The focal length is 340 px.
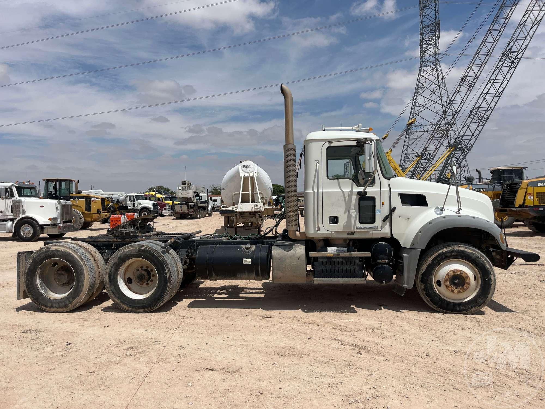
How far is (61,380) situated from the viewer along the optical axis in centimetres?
355

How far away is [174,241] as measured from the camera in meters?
6.07

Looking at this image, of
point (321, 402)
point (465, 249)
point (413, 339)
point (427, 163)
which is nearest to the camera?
point (321, 402)

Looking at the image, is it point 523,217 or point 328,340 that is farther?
point 523,217

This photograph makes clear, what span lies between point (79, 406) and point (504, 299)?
6.67 meters

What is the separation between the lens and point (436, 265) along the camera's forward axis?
210 inches

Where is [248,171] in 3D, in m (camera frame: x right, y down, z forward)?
(-1.03, -1.43, 14.79)

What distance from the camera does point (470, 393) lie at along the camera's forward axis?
3268 millimetres

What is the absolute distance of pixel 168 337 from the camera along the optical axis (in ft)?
15.2

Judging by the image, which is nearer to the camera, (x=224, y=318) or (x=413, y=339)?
(x=413, y=339)

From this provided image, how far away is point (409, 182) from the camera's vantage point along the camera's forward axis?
5.61 metres

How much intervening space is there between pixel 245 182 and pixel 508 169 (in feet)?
53.6

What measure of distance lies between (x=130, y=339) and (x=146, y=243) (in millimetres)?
1680

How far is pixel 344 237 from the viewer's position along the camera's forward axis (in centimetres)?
566

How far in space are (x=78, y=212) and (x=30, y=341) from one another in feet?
60.2

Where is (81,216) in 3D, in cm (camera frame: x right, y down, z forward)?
(-1172, 73, 2081)

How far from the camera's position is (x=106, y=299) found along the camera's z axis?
657 centimetres

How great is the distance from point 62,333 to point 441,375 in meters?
4.94

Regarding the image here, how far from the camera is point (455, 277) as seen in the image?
17.4ft

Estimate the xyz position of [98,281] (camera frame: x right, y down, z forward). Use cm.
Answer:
(-303, 134, 590)

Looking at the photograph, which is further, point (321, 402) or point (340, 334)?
point (340, 334)

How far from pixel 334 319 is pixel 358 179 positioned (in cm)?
225

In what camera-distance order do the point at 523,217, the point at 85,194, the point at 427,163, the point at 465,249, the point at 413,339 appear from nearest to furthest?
the point at 413,339
the point at 465,249
the point at 523,217
the point at 85,194
the point at 427,163
